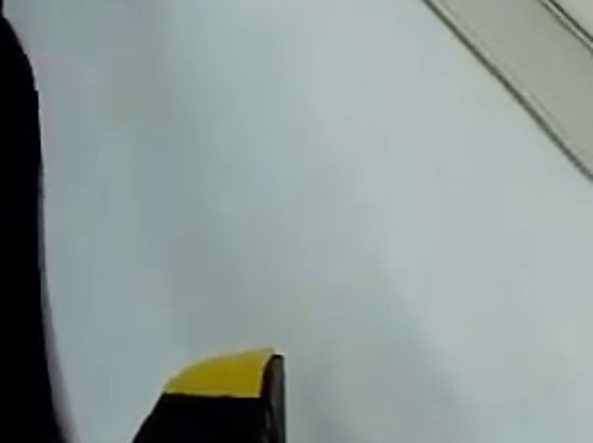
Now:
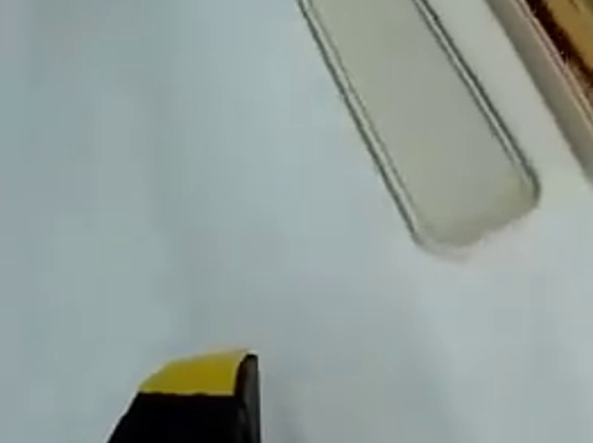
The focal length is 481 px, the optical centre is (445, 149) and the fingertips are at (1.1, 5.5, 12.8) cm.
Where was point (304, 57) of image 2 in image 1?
[441, 43]
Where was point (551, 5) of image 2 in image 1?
out of view
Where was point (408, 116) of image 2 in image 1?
[553, 82]
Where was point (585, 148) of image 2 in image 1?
out of view
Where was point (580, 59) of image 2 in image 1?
out of view
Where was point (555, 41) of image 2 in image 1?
out of view
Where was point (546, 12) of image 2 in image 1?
out of view
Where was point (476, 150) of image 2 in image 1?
out of view
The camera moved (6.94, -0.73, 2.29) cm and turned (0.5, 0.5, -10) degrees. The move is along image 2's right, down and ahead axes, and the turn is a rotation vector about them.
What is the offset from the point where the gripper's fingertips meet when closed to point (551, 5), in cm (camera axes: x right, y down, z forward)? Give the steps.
Match in image 1: out of view, so can't triangulate
Depth by eye: about 22.3 cm
Right of the camera: about 5.2 cm
Down from the camera: about -7.0 cm
From the fingertips = (right, down, depth) - fingertips = (5.2, -7.0, 22.3) - (1.1, 5.5, 12.8) = (4.1, -12.5, 9.5) cm
Between the fingers? no
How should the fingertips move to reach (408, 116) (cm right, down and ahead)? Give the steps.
Match in image 1: (553, 82)
Lens distortion: small
With the camera's turn undone = (553, 82) rotated by (-0.5, -0.5, 10) degrees = (558, 106)
Parallax in x = 558 - 408 = 150 px
Pixels from centre = 558 - 445 = 113 px
Depth = (focal length * move right - pixels from centre * move ahead) / parallax = (481 * 6.94 - 113 * 2.29) / 150 = (3338.14 - 258.77) / 150 = 3079.37 / 150 = 20.5 cm
Right of the camera = (x - centre x) * depth / focal length = (408 - 445) * 20.5 / 481 = -1.6 cm
Down from the camera = (y - centre y) * depth / focal length = (116 - 149) * 20.5 / 481 = -1.4 cm
From the fingertips = (right, down, depth) - fingertips = (-1.6, -1.4, 20.5) - (1.1, 5.5, 12.8) = (-2.7, -6.9, 7.7) cm
Between the fingers? no
